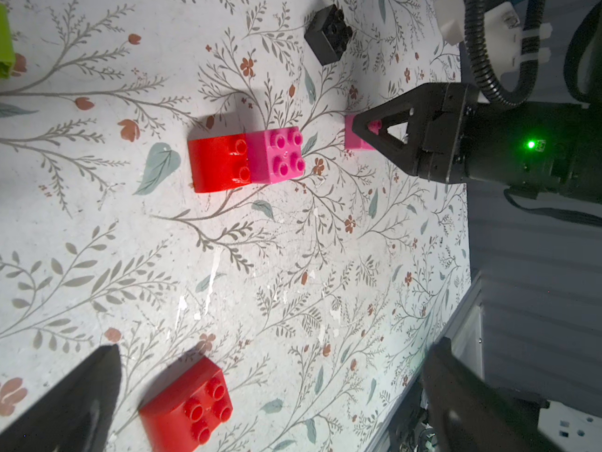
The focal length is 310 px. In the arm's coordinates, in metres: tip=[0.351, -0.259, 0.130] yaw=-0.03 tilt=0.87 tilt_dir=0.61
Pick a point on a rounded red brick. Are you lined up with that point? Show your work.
Rounded red brick: at (190, 408)
Where the gripper would land if lowered vertically: (130, 279)
Offset right in the image ≈ 0.026 m
Offset up in the image ≈ -0.070 m
Image right, in the arm's axes = (cos(yaw), sin(yaw)) = (cos(-0.03), sin(-0.03)) = (1.000, -0.030)
Image up, in the arm's axes = (-sin(yaw), cos(yaw)) = (0.030, 1.000)
Move = offset right × image right + offset up × image up = 0.026 × (1.000, -0.030) + (-0.070) × (0.030, 1.000) = (0.024, -0.071) m
Target = tip + move = (0.351, -0.259) + (0.024, -0.071) = (0.375, -0.330) m
Length of the move = √(0.024² + (-0.071)²) = 0.075 m
Lined up (within 0.02 m)? 0.075 ≥ 0.02, so no
